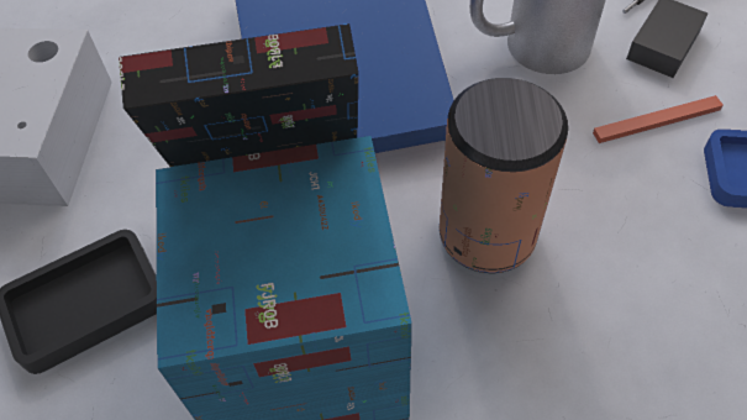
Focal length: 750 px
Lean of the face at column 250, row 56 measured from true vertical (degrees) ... 71°
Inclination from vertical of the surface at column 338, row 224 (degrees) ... 90°
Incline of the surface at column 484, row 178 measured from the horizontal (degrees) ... 90°
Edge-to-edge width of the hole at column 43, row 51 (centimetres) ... 2.2 centimeters
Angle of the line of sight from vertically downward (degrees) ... 33°
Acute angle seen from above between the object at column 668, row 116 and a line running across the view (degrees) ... 17°
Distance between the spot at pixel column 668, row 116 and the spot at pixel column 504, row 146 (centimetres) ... 21.7 centimeters
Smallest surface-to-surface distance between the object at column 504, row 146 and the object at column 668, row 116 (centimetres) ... 8.2 centimeters
